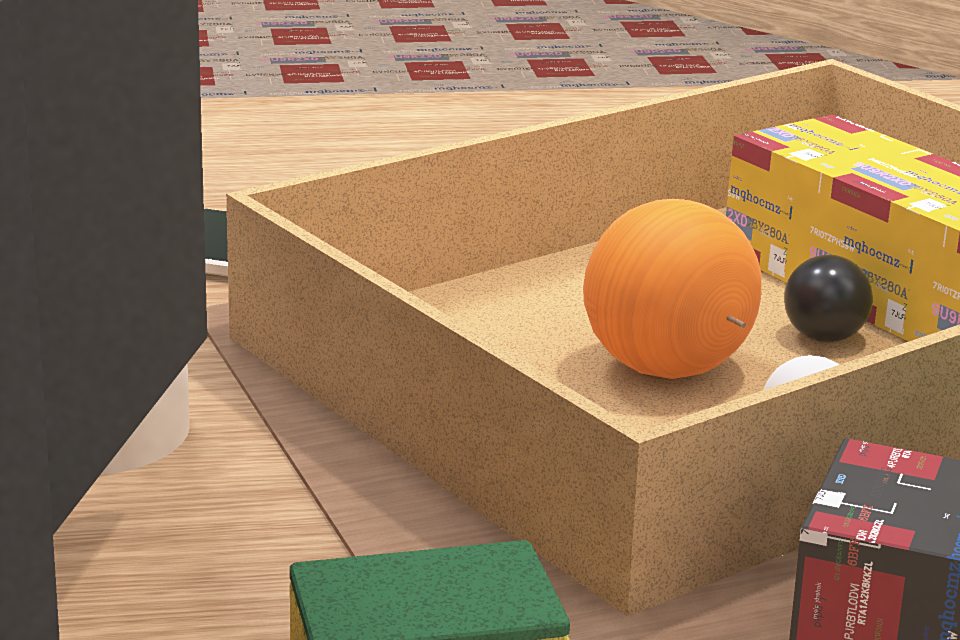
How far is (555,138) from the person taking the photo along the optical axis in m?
1.099

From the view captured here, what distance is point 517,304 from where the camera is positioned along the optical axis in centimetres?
106.5

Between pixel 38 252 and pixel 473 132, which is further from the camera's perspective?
pixel 473 132

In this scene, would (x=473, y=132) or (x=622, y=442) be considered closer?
(x=622, y=442)

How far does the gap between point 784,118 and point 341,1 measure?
3795mm

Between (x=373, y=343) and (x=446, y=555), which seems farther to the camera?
(x=373, y=343)

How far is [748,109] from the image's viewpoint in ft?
3.867

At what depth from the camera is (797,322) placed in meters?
1.023

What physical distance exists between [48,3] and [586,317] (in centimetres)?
44.3

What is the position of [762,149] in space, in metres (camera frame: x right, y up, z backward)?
(0.146, 0.088, -1.090)

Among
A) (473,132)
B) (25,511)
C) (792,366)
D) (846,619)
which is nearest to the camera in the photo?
(25,511)

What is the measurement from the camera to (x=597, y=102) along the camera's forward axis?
1376 mm

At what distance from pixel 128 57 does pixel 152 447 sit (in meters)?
0.228

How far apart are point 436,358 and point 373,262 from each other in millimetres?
186

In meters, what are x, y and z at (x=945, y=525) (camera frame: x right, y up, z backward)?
(0.165, -0.073, -0.751)

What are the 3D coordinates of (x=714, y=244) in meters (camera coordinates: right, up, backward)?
(0.106, 0.034, -0.952)

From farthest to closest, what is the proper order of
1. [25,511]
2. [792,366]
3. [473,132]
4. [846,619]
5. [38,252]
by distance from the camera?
[473,132] → [792,366] → [846,619] → [38,252] → [25,511]

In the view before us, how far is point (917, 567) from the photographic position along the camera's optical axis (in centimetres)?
73.8

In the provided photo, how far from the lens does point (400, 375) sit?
905 mm

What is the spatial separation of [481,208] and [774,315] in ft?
0.521

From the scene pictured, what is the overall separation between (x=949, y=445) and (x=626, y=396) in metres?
0.154

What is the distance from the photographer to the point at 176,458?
920mm

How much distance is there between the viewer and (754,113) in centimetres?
118.3
